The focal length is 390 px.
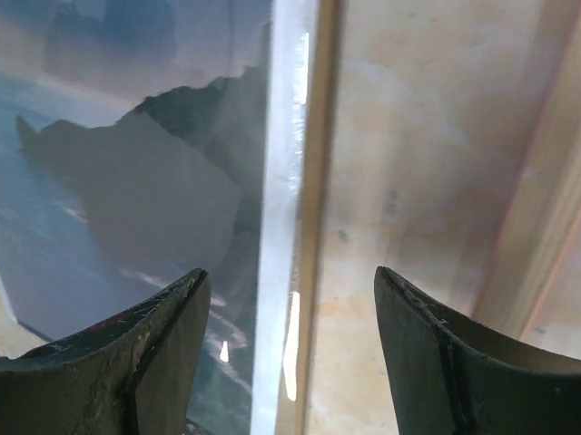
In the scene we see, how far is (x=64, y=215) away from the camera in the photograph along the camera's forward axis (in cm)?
25.6

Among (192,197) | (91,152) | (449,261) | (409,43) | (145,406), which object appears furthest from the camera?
(91,152)

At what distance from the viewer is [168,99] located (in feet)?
0.56

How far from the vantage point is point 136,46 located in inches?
6.63

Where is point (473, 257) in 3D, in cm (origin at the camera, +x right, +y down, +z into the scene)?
(6.4, 1.4, 13.5)

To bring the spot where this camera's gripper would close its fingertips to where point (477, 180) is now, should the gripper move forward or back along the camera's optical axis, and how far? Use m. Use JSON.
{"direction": "back", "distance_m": 0.025}

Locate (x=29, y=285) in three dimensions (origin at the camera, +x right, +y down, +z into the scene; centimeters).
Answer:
(-21.8, 5.7, 33.1)

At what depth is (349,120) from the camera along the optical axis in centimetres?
13.7

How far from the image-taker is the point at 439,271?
0.469 feet

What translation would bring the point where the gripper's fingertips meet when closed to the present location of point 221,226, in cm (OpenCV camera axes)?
(-3.3, -1.7, 3.8)

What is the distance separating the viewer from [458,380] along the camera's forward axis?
71mm

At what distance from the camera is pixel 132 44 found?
16.9cm

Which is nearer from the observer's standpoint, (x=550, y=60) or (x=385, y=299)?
(x=550, y=60)

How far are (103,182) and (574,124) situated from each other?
0.21m

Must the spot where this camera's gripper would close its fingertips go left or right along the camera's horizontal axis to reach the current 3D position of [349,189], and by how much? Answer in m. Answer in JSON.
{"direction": "right", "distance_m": 0.022}

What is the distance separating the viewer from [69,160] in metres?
0.23

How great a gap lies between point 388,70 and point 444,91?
0.02 metres

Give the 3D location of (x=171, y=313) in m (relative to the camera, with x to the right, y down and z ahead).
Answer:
(-0.031, 0.025, 0.104)

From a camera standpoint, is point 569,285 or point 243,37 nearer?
point 569,285

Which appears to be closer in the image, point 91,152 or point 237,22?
point 237,22

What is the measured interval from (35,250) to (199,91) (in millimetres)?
220

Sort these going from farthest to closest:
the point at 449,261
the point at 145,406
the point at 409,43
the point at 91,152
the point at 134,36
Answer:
the point at 91,152 → the point at 134,36 → the point at 449,261 → the point at 409,43 → the point at 145,406

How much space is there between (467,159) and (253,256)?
103 millimetres

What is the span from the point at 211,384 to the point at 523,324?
188 millimetres

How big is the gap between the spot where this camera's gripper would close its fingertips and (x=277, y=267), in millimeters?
33

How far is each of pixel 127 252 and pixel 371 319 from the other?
0.15 m

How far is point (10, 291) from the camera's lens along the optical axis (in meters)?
0.36
